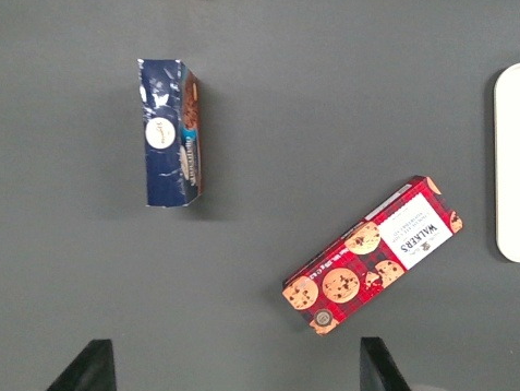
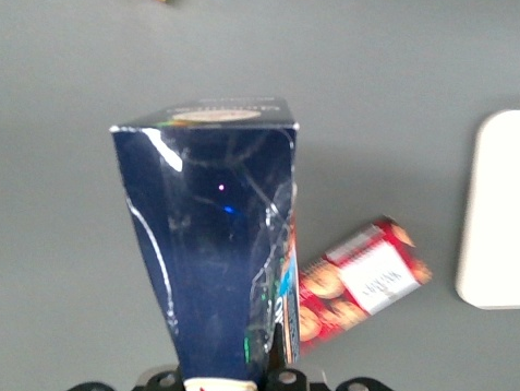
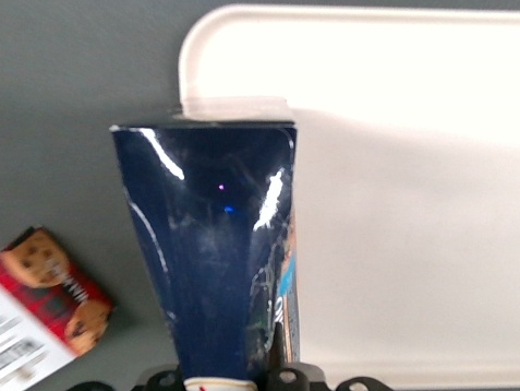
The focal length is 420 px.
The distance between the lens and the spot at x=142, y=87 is 0.230 m.
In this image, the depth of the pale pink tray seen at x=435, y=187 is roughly 0.253 m.
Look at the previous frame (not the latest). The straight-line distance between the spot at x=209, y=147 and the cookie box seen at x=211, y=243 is 0.021 m.
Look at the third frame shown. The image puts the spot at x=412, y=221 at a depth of 0.260 m.
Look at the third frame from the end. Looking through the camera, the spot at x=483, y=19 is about 0.513 m away.
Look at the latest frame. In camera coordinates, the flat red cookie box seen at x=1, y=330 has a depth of 0.233 m.
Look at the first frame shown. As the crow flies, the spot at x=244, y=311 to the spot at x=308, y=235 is 0.138 m.
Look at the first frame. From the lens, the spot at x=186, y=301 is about 0.575 m away.
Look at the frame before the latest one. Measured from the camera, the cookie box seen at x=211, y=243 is 0.093 m away.
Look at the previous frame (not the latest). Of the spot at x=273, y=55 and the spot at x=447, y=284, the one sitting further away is the spot at x=447, y=284.
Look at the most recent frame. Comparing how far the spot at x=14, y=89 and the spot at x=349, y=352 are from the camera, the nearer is the spot at x=14, y=89.
